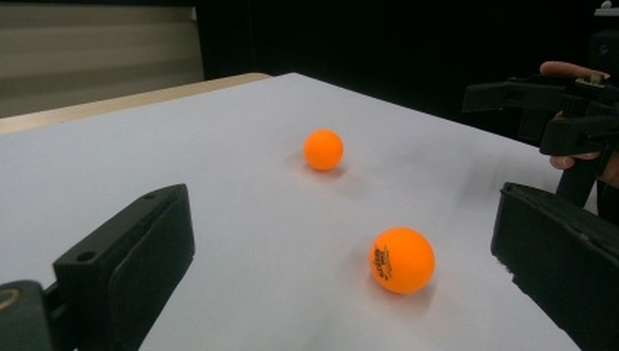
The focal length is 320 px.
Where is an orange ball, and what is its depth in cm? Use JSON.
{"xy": [400, 258], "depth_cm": 18.2}
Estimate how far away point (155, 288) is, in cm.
6.6
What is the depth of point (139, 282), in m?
0.060
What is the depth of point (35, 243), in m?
0.201
